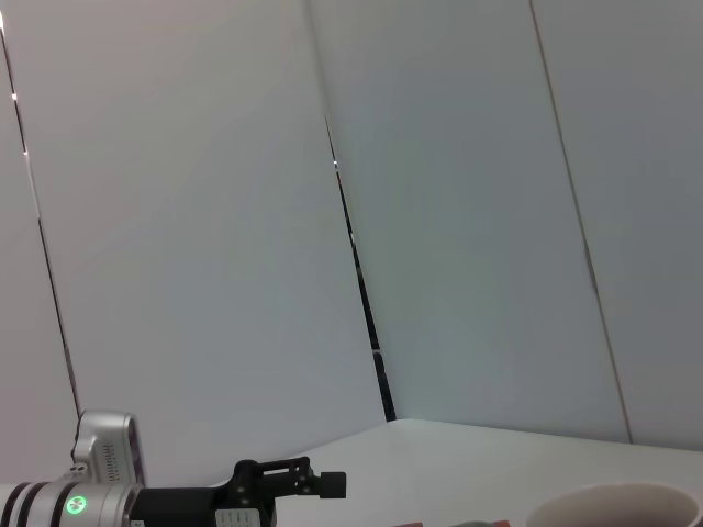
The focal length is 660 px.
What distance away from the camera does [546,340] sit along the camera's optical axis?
2.520 feet

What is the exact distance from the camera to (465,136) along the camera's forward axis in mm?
814

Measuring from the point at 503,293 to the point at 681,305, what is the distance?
22.4 cm

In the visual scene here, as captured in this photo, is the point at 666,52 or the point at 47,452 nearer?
the point at 666,52

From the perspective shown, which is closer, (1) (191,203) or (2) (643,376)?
(2) (643,376)

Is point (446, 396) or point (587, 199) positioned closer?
point (587, 199)

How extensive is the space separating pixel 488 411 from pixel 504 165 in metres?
0.325

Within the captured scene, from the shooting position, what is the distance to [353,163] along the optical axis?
1022 millimetres

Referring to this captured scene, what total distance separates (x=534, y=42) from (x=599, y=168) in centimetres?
15.4

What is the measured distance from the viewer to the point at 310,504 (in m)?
0.712

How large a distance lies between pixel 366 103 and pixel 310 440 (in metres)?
0.501

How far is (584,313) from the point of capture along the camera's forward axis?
71.6 cm

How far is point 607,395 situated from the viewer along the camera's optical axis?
2.337 feet

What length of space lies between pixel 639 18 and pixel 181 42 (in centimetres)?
62.8

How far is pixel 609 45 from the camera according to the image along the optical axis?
24.95 inches

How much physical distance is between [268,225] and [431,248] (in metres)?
0.252

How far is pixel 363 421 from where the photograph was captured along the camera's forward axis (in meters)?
1.026

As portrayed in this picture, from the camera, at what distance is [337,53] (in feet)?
3.295

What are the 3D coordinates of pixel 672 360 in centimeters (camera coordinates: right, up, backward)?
(30.0, -9.1, -64.1)

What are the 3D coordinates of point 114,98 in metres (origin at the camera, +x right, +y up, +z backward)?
(-0.332, 0.227, -0.912)

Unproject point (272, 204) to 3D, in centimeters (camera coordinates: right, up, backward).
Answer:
(-12.9, 9.1, -99.9)
